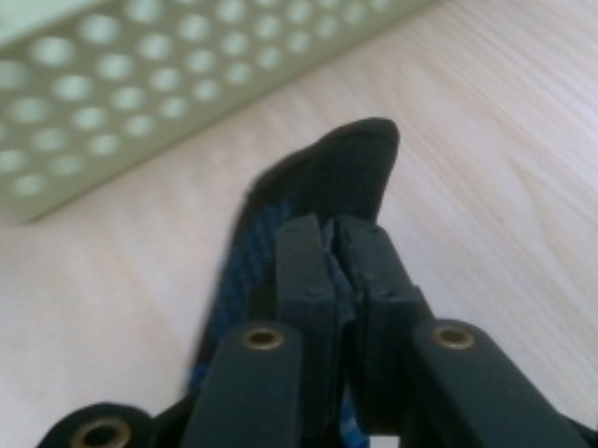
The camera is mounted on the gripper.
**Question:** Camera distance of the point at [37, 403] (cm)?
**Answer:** 16.2 cm or so.

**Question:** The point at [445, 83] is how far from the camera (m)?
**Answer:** About 0.229 m from the camera.

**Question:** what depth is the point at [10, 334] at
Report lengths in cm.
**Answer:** About 17.2 cm from the camera.

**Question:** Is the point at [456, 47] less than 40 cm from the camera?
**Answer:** Yes.

